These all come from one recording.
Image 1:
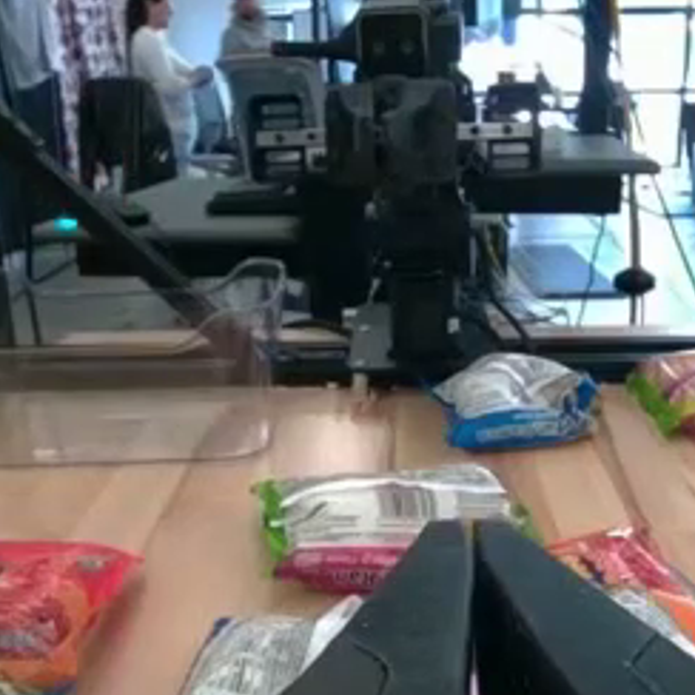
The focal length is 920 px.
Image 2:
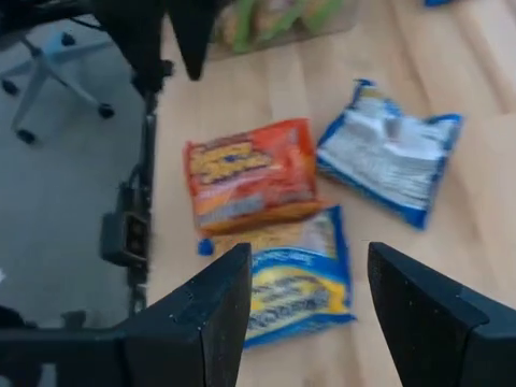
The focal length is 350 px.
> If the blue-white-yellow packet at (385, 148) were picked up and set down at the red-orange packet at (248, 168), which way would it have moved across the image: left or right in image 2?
left
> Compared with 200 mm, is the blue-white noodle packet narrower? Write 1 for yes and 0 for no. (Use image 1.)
1
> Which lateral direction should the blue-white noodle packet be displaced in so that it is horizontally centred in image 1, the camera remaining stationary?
left
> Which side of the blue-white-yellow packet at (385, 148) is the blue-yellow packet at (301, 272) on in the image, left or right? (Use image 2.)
left
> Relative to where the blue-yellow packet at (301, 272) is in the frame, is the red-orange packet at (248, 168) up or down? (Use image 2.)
up
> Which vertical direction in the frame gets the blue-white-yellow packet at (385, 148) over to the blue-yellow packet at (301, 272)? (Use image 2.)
down
